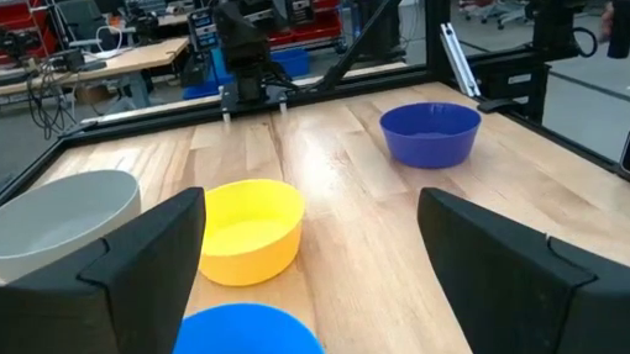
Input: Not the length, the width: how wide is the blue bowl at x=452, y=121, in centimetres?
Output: Approximately 9.8 cm
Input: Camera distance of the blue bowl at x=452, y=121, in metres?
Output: Approximately 0.511 m
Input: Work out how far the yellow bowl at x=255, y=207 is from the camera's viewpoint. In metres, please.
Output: Approximately 0.415 m
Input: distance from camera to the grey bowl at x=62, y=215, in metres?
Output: Approximately 0.460 m
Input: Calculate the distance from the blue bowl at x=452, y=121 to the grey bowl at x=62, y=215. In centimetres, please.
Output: Approximately 48.8 cm
